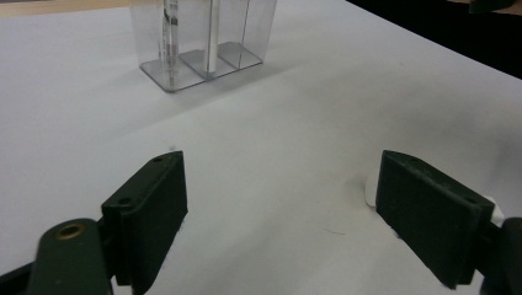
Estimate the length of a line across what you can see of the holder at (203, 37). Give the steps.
Actual size ≈ 13.4 cm
Edges: (136, 46), (267, 46)
Apparent size = 267 - 136 = 131 px
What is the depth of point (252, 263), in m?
0.150
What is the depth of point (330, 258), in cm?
16.0
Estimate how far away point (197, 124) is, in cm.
22.2
